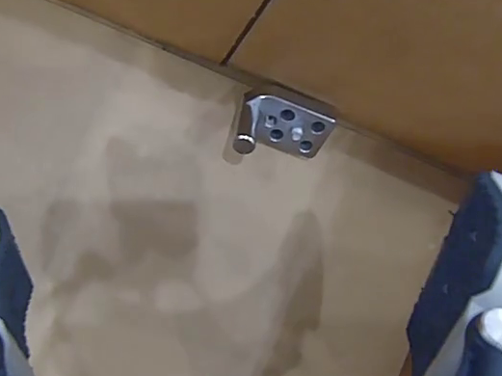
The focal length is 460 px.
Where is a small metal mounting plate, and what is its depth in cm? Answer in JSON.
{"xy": [284, 130], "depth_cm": 21.1}
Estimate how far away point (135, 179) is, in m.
0.21
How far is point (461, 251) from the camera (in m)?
0.09
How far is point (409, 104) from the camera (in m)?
0.17
